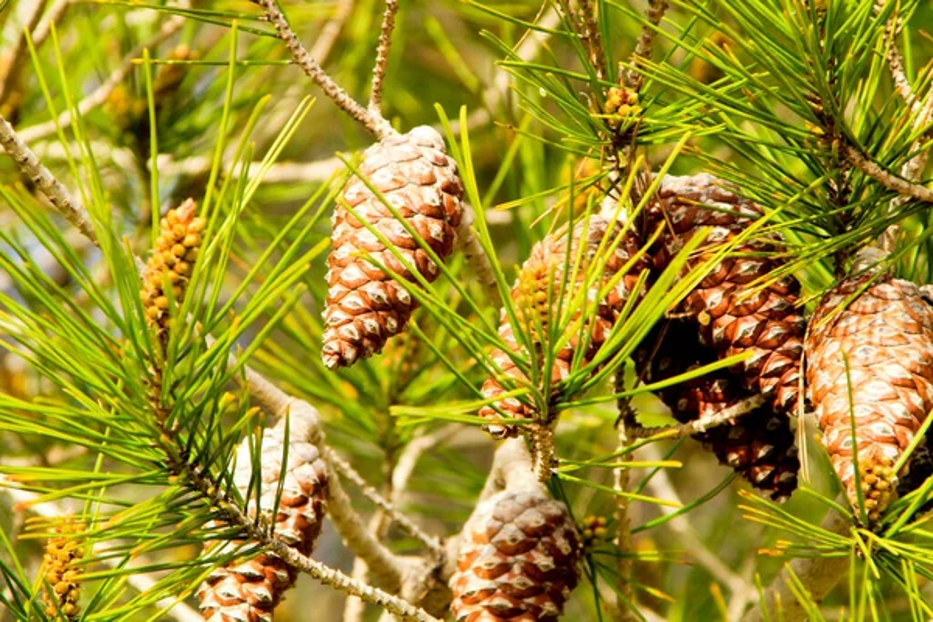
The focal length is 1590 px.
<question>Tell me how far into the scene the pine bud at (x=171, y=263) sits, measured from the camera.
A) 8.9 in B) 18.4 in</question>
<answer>B) 18.4 in</answer>
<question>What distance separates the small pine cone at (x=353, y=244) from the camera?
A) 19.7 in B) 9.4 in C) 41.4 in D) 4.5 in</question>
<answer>A) 19.7 in</answer>
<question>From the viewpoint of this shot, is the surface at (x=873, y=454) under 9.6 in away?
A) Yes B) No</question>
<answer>B) No</answer>
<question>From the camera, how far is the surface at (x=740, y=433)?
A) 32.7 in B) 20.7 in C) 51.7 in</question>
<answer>B) 20.7 in</answer>
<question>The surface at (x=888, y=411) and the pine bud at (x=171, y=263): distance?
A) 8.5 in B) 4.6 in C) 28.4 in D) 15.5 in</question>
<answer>A) 8.5 in</answer>
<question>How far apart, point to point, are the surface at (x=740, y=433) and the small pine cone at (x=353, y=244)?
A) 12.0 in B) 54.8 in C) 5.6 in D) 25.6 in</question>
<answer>C) 5.6 in</answer>
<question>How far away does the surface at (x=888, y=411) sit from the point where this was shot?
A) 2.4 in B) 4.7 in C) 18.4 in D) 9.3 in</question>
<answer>C) 18.4 in</answer>
